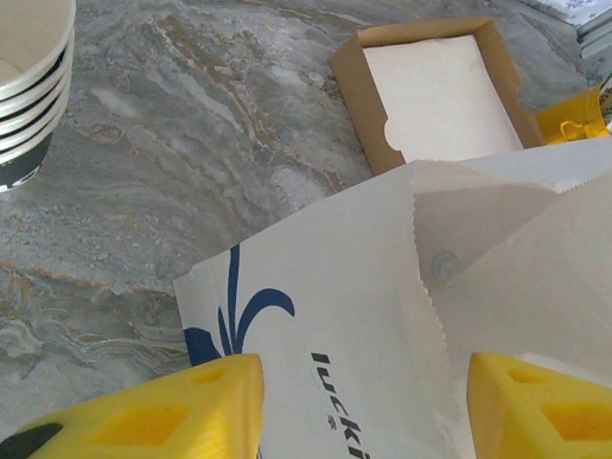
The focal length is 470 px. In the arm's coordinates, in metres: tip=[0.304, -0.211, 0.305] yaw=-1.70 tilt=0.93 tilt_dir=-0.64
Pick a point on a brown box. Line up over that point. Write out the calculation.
Brown box: at (350, 68)
Spot straight below the gripper: (137, 367)
Error right in the image ≈ 0.144 m
Error up in the image ≈ 0.274 m
Image right, in the arm's axes = (cos(yaw), sin(yaw)) = (cos(-1.70), sin(-1.70)) = (-0.129, -0.992)
Image up, in the arm's axes = (-sin(yaw), cos(yaw)) = (0.992, -0.129)
Move = error right · image right + error up · image up = 0.144 · (-0.129, -0.992) + 0.274 · (0.992, -0.129) = (0.253, -0.178) m
Goal = tip + move = (0.304, -0.211) + (0.253, -0.178) = (0.557, -0.389) m
Length of the move = √(0.253² + (-0.178)²) = 0.309 m
Lined up to begin with (within 0.02 m)? 0.309 ≥ 0.02, so no
